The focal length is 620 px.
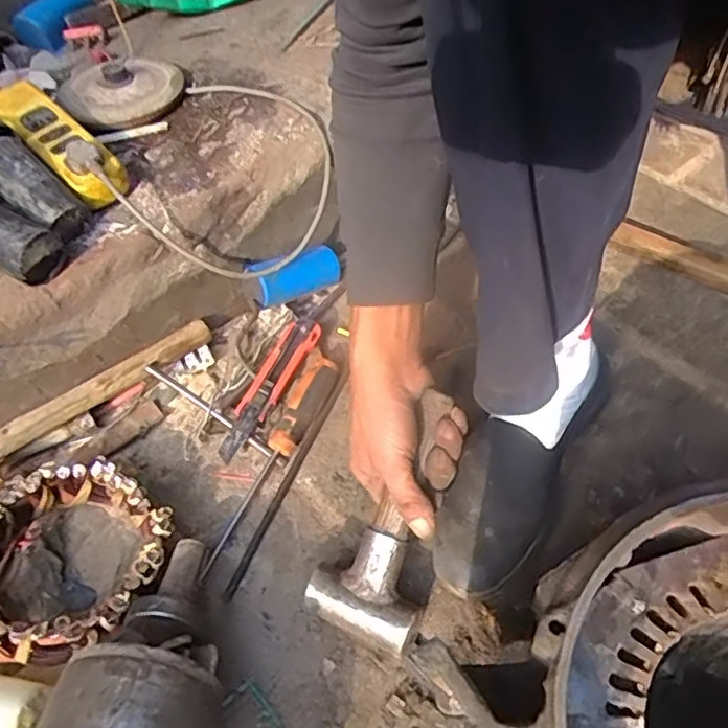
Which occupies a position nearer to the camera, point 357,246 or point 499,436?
point 357,246

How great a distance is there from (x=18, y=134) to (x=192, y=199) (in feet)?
0.59

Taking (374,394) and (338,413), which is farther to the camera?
(338,413)

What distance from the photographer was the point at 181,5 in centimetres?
84.6

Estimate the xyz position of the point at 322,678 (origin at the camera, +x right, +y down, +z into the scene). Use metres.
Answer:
(-0.033, 0.248, 0.489)

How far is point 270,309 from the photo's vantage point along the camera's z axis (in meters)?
0.70

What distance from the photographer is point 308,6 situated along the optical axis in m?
0.85

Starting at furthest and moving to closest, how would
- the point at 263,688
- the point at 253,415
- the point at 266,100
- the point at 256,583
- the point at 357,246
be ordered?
the point at 266,100 → the point at 253,415 → the point at 256,583 → the point at 263,688 → the point at 357,246

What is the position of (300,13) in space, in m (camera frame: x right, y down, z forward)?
(-0.086, -0.475, 0.838)

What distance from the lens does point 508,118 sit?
0.27 meters

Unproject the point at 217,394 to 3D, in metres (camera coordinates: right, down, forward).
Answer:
(-0.153, 0.032, 0.646)

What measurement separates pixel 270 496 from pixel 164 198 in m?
0.33

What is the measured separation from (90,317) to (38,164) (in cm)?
15.5

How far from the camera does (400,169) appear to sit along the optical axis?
1.428 feet

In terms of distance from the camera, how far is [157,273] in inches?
24.94

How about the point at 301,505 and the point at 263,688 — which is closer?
the point at 263,688

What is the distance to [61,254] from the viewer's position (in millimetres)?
590

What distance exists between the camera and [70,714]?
38.1cm

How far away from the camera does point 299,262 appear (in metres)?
0.71

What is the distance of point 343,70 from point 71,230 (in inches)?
13.08

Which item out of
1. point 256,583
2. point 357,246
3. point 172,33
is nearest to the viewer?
point 357,246

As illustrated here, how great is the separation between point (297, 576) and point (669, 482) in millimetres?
346

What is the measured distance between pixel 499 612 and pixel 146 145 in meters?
0.60
